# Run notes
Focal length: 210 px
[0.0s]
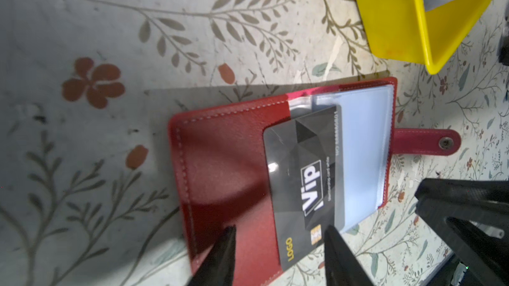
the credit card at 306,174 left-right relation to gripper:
Right.
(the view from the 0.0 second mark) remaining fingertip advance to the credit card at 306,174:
2.7 centimetres.
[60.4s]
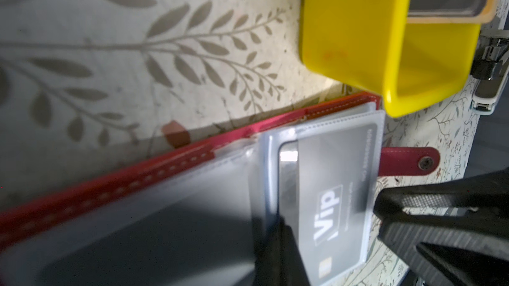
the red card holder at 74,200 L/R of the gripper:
Left.
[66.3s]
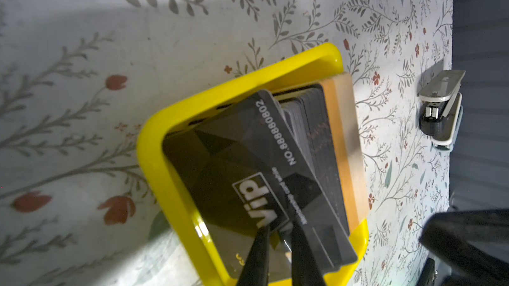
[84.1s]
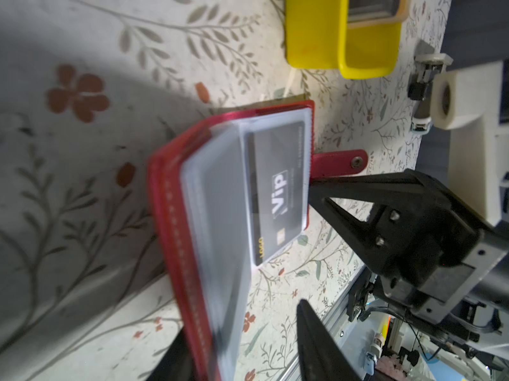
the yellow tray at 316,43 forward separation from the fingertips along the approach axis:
7.3 centimetres.
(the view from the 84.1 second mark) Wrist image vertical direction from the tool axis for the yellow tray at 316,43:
Up.
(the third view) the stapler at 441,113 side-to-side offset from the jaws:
Right: 24.5 centimetres.
